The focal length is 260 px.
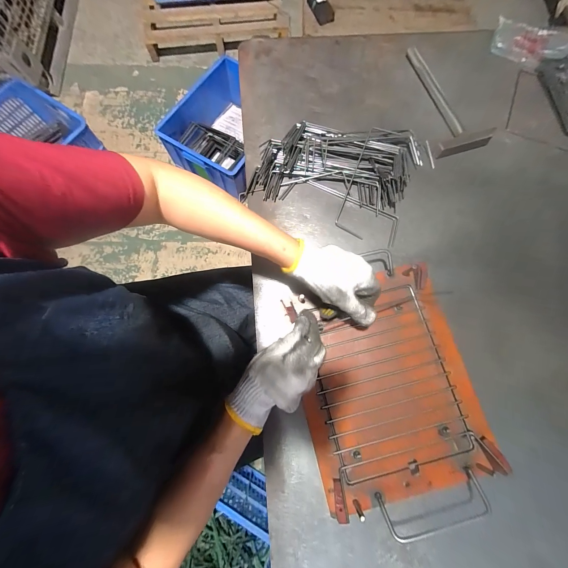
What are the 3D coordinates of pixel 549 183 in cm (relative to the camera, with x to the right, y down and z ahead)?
(48.8, -18.6, 46.9)

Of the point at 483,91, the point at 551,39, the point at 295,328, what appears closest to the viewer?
the point at 295,328

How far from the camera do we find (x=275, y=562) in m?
0.339

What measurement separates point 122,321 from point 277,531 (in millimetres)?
348

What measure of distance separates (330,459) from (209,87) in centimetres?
161.1

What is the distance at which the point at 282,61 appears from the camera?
553mm

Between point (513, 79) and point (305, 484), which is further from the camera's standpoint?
point (513, 79)

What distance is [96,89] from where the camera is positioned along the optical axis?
1.382 metres

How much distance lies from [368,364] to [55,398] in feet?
1.173

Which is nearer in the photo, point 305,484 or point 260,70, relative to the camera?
point 305,484

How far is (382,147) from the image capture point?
0.467 meters

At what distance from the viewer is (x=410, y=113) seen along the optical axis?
19.73 inches

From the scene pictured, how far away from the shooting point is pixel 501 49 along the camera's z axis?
0.553 meters

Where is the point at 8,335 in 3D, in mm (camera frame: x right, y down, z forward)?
(-187, 35, 173)

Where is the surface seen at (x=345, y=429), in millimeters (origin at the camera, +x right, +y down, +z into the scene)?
(88, 207, 363)

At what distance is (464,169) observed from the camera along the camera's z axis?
0.478m

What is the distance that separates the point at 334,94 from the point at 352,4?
152.3 centimetres

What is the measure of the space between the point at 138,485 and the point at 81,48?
218.4cm

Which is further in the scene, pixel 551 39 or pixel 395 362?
pixel 551 39

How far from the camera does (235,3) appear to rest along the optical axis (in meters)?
1.444

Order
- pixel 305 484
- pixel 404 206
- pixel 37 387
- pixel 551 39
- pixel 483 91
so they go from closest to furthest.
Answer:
1. pixel 37 387
2. pixel 305 484
3. pixel 404 206
4. pixel 483 91
5. pixel 551 39

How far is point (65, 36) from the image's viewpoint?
1479 mm

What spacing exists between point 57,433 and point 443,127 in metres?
0.683
